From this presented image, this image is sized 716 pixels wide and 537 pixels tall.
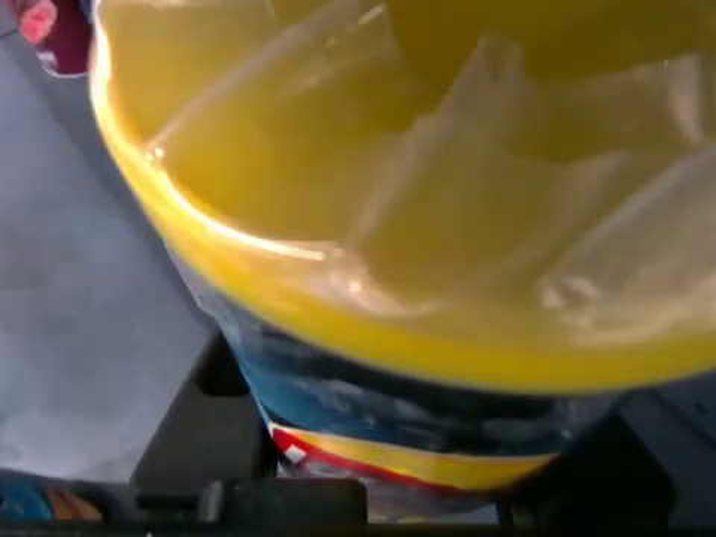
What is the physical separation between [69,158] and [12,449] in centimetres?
19.8

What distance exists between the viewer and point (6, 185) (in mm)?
323

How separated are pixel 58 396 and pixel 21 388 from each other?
22mm

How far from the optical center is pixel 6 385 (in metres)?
0.25

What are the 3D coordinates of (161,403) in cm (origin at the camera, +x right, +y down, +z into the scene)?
(-9.8, 6.8, 24.0)

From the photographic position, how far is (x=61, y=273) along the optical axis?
0.28 metres

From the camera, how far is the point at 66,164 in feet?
1.09

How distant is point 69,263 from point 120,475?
0.441 feet

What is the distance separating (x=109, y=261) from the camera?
287mm

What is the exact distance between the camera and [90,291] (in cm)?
27.6

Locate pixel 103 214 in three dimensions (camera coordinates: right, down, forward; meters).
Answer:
(-0.163, -0.035, 0.306)

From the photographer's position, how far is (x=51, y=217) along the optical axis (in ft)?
1.01

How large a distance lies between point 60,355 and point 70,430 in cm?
4.3

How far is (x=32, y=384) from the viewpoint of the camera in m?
0.25

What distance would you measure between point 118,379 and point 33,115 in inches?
9.48

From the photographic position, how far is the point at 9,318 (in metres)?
0.27

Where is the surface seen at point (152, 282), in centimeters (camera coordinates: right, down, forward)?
(-11.9, 0.8, 27.8)

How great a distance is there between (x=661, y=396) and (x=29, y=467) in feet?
0.99
